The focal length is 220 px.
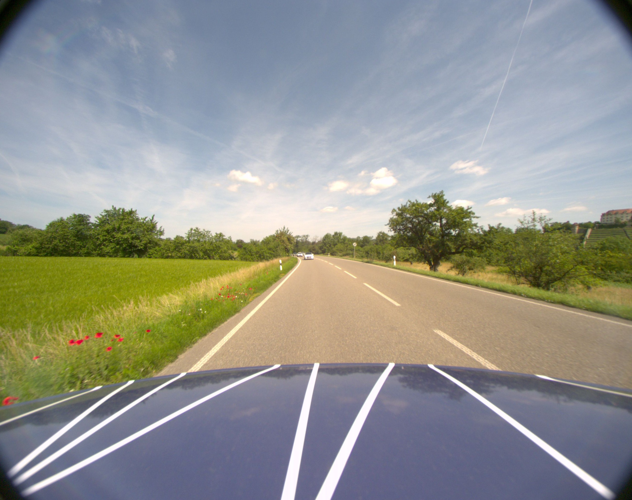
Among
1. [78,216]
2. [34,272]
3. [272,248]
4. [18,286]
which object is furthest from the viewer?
[272,248]

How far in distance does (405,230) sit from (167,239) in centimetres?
4160

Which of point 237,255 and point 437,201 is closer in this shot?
point 437,201

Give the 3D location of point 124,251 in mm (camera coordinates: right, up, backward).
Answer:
(-33580, 190, -38638)

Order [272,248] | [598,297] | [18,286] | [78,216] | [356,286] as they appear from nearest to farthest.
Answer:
[356,286]
[18,286]
[598,297]
[78,216]
[272,248]

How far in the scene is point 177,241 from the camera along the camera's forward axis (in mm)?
41819

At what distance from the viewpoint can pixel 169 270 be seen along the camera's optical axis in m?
21.4

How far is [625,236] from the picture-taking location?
229 feet

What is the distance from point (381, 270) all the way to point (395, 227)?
7963 mm

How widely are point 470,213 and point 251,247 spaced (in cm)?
4208

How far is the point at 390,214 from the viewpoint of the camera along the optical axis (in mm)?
24853

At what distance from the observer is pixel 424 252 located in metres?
21.6

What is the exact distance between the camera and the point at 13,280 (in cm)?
1367

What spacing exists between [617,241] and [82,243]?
136449mm

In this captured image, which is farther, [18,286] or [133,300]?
[18,286]

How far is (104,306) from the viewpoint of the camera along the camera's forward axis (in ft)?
30.0

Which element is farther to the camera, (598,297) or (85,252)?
(85,252)

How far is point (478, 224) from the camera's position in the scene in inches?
760

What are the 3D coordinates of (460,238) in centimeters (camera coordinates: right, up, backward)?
(1231, 120, -1899)

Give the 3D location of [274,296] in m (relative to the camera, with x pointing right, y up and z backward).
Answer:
(-1.60, -1.67, -8.34)

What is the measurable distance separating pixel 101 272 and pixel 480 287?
26.1 metres

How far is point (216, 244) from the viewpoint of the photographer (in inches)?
1784

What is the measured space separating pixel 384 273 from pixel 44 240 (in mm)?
49058
